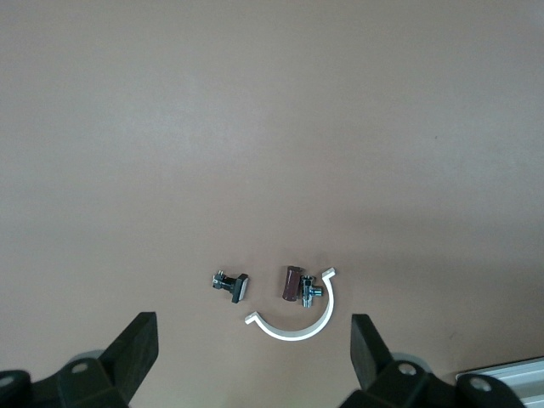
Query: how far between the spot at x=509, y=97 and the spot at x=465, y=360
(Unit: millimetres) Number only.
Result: 503
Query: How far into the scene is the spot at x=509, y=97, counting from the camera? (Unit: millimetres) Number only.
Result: 577
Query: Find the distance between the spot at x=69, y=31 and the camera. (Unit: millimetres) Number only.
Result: 605
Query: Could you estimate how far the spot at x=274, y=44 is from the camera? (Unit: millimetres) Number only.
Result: 588
